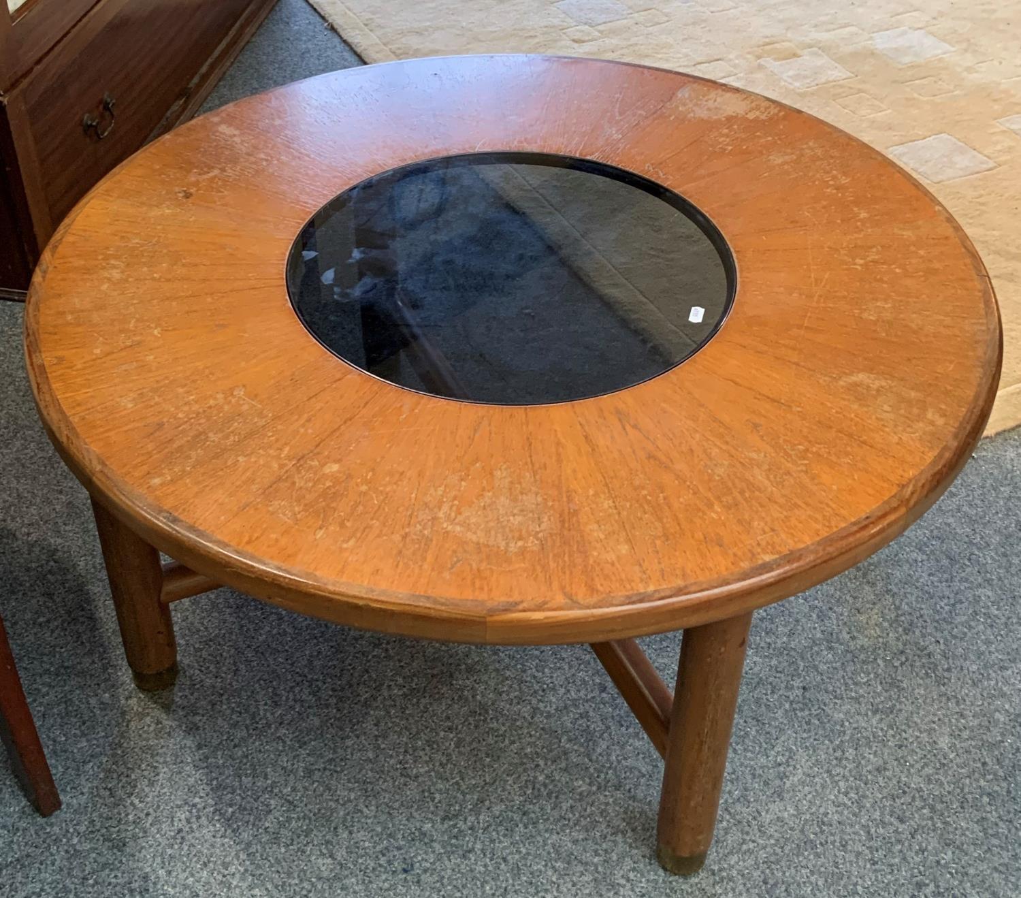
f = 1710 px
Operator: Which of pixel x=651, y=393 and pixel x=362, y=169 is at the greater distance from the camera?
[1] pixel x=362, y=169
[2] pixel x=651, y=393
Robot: [1] pixel x=362, y=169
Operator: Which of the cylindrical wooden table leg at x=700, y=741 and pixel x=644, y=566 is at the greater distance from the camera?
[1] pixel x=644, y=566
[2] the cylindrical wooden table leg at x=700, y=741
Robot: [2] the cylindrical wooden table leg at x=700, y=741
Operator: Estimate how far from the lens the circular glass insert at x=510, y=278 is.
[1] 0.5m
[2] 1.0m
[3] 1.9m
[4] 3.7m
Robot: [3] 1.9m
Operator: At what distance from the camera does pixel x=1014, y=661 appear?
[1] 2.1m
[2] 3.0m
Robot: [1] 2.1m
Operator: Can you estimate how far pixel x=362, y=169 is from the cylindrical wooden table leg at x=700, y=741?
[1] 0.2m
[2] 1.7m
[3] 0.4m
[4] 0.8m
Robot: [4] 0.8m
